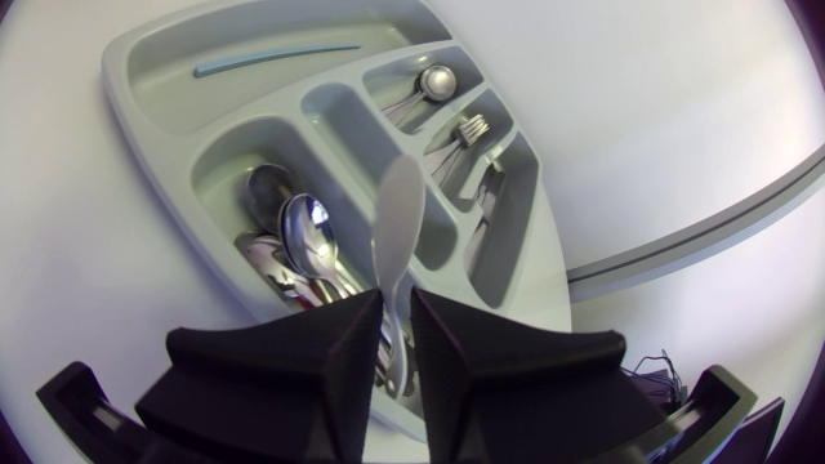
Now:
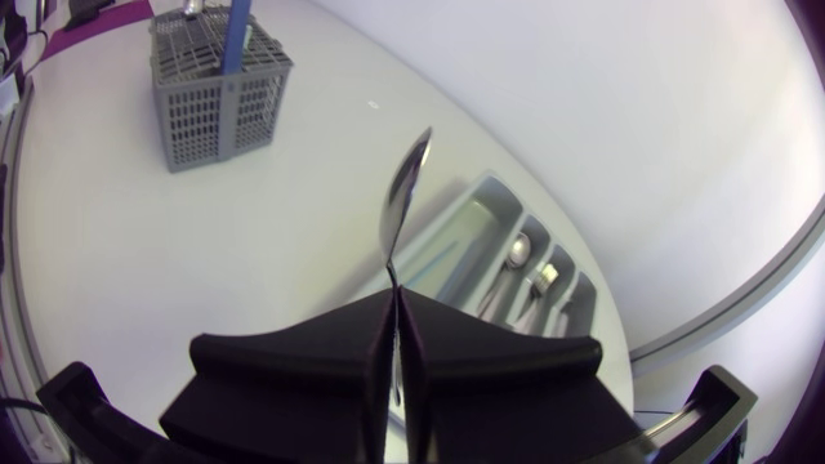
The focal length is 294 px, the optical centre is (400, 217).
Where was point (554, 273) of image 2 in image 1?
[485, 127]
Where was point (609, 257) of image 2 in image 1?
[545, 164]
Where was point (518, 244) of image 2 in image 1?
[441, 75]
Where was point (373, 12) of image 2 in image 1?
out of view
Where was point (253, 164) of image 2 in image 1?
out of view
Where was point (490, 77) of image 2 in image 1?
out of view
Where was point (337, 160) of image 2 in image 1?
out of view
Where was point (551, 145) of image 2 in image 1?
[494, 26]
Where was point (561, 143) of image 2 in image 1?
[507, 26]
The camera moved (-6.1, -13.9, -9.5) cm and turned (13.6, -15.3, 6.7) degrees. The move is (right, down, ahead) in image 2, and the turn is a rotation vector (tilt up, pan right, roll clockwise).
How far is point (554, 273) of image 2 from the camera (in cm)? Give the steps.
Same point in image 1: (485, 127)
Lens distortion: too large to triangulate
Depth ≈ 42.0 cm
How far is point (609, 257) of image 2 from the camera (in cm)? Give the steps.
Same point in image 1: (545, 164)
Lens distortion: too large to triangulate
Depth ≈ 62.4 cm
